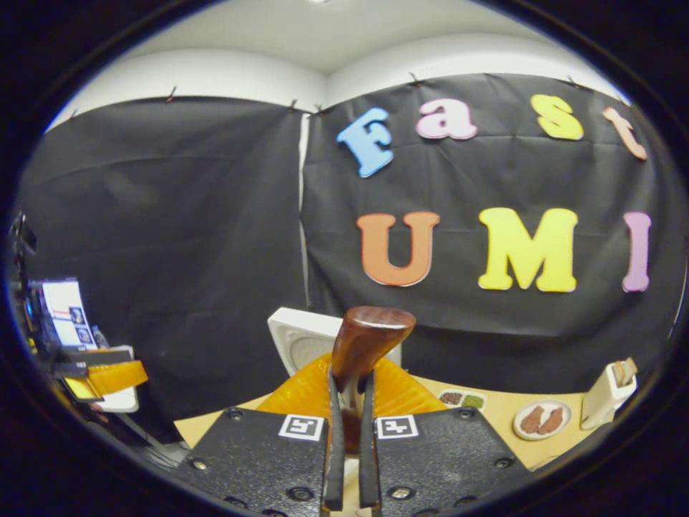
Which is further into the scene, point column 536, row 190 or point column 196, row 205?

point column 196, row 205

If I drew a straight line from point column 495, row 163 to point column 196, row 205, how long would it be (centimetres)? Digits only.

120.7

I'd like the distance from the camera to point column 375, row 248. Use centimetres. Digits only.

88.0

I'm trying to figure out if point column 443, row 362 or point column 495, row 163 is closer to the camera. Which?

point column 495, row 163

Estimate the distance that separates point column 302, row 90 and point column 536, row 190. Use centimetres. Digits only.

143.8

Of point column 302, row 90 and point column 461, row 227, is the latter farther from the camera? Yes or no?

no

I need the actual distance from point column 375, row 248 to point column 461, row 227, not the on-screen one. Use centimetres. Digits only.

33.6

